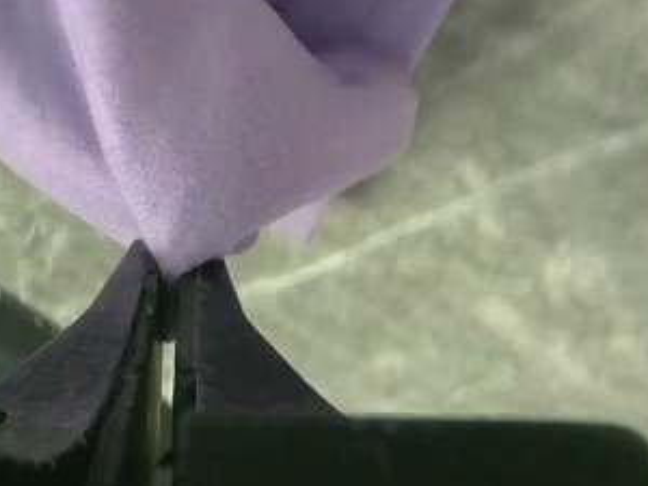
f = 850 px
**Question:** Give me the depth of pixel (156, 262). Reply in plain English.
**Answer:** I'd estimate 12.8 centimeters.

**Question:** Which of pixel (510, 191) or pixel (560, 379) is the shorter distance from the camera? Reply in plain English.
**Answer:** Pixel (510, 191) is the nearer one.

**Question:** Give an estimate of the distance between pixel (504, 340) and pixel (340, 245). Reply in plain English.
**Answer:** They're about 6.9 centimeters apart.

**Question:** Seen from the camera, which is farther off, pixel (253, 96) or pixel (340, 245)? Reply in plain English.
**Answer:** Pixel (340, 245) is further.

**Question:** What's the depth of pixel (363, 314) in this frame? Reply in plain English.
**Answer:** It's roughly 34.5 centimeters from the lens.

